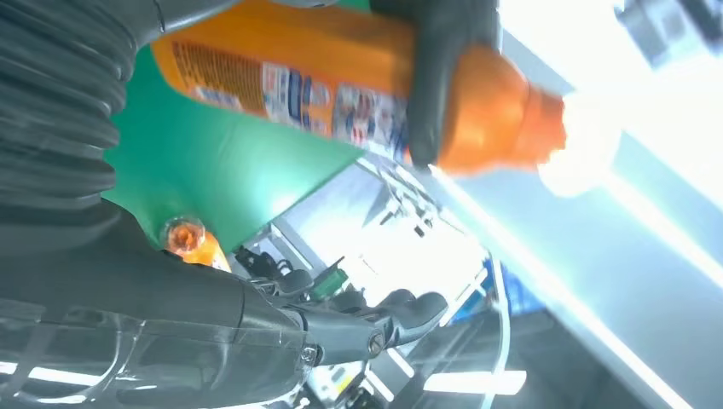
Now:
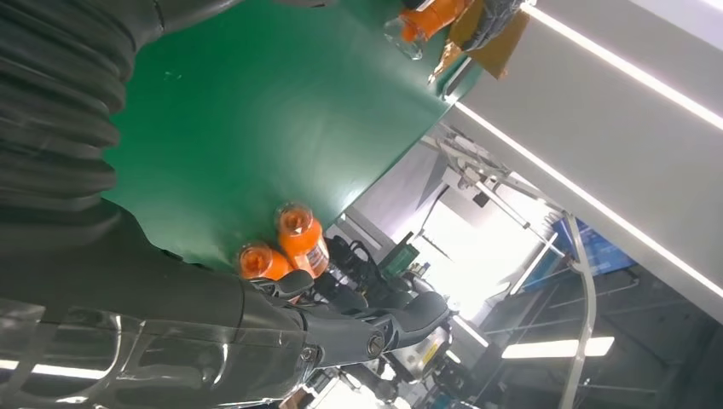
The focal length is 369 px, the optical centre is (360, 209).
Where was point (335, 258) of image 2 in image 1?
[259, 275]
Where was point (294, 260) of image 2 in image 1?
hidden
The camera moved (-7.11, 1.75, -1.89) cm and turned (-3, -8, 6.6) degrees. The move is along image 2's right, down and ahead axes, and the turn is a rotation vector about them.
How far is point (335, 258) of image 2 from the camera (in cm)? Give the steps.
In image 1: (259, 275)
Lens distortion: small
With the camera's turn undone = (259, 275) rotated by (3, 8, -6.6) degrees = (320, 262)
Shift in x = 320 - 335 = -15 px
Pixels from centre = 320 - 360 = -40 px
Depth = (focal length * move right - pixels from centre * move ahead) / shift = (369 * (-7.11) - (-40) * (-1.89)) / (-15) = (-2623.59 - 75.6) / (-15) = -2699.19 / (-15) = 179.9 cm
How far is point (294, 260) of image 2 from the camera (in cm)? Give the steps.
In image 1: hidden, so can't triangulate
Estimated depth ≈ 66.3 cm
